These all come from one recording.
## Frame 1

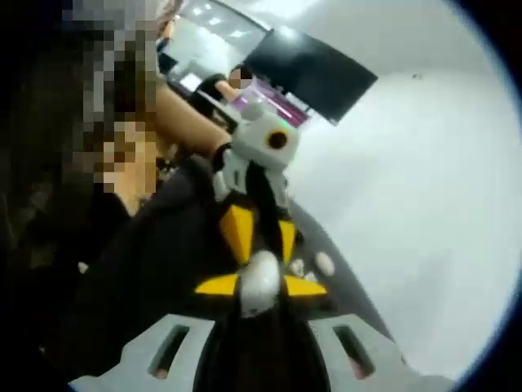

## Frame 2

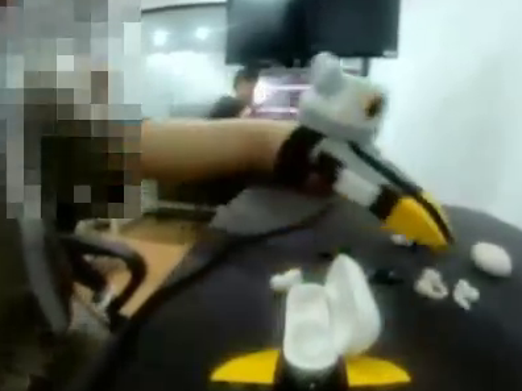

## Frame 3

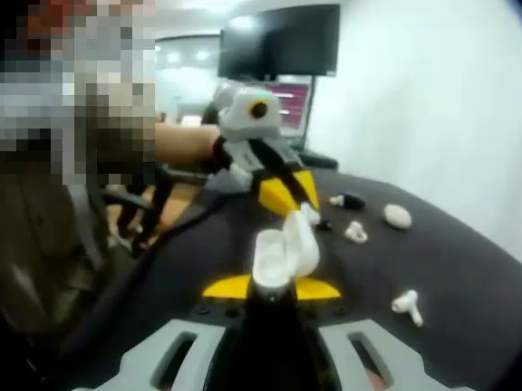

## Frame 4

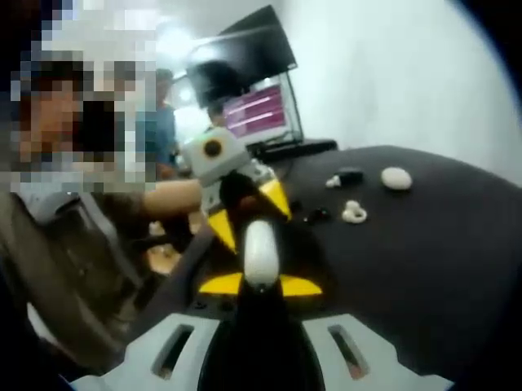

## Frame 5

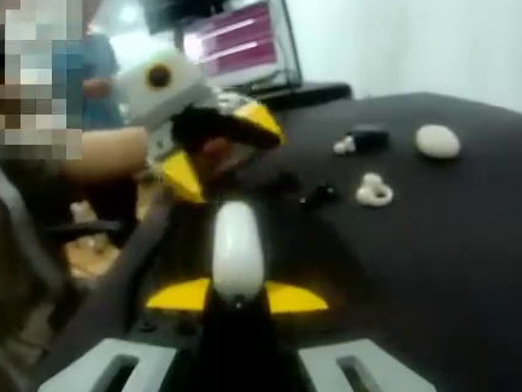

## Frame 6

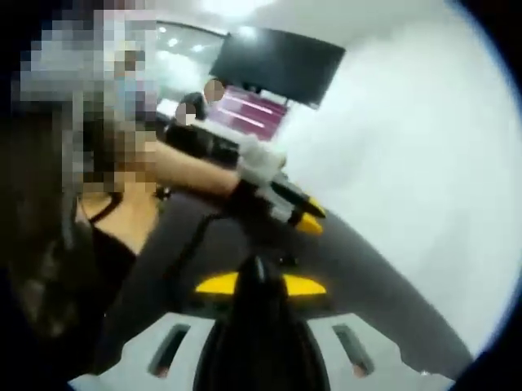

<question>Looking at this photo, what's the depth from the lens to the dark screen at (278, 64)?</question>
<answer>approx. 641 mm</answer>
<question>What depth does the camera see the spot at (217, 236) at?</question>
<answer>approx. 213 mm</answer>
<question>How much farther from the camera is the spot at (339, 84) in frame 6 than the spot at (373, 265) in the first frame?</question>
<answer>643 mm</answer>
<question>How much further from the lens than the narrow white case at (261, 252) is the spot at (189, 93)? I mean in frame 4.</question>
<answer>approx. 2278 mm</answer>
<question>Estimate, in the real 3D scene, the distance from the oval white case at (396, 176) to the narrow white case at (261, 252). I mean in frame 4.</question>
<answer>approx. 248 mm</answer>
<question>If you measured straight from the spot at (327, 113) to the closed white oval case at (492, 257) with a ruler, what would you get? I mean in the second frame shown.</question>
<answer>approx. 234 mm</answer>
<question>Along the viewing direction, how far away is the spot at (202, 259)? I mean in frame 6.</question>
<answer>approx. 161 mm</answer>
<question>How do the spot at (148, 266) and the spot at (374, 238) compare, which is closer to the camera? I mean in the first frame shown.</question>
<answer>the spot at (148, 266)</answer>
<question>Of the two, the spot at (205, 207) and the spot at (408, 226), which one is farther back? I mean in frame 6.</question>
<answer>the spot at (408, 226)</answer>
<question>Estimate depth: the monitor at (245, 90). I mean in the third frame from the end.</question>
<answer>approx. 771 mm</answer>
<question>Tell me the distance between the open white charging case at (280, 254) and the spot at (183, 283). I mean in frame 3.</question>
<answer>approx. 70 mm</answer>
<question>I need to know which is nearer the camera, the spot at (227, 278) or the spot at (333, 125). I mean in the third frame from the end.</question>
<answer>the spot at (227, 278)</answer>
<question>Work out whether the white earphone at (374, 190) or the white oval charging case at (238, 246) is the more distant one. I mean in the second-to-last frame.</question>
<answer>the white earphone</answer>
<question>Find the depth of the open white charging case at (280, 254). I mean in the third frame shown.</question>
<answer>approx. 114 mm</answer>
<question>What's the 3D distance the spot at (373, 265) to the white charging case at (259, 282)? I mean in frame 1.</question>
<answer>approx. 676 mm</answer>
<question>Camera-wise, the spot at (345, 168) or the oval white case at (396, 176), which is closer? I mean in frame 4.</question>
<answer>the oval white case at (396, 176)</answer>
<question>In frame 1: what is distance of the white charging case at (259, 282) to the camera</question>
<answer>approx. 103 mm</answer>
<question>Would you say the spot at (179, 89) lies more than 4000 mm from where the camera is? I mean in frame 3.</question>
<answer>no</answer>
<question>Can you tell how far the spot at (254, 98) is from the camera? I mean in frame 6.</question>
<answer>approx. 776 mm</answer>
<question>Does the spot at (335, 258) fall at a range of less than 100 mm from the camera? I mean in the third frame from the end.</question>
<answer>no</answer>
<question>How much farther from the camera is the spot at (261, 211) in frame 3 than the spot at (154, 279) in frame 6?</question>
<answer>153 mm</answer>
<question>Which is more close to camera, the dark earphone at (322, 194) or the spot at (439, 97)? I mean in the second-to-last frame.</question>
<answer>the dark earphone at (322, 194)</answer>
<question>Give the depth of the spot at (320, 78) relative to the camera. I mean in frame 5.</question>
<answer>approx. 1772 mm</answer>
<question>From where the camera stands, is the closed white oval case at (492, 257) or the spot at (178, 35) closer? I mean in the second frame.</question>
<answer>the closed white oval case at (492, 257)</answer>
